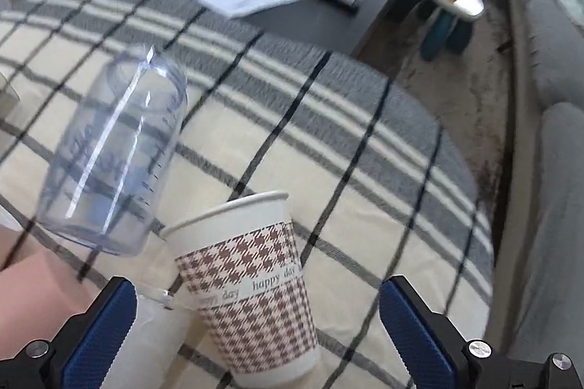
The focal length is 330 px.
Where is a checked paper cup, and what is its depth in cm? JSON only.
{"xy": [235, 253], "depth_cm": 14.5}
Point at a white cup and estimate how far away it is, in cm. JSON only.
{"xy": [142, 361], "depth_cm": 14.8}
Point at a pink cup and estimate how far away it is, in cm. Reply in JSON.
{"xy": [29, 299], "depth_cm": 13.0}
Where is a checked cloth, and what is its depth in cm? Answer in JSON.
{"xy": [384, 195], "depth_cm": 23.4}
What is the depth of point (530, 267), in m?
0.444
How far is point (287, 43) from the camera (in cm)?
27.5
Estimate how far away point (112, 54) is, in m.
0.251
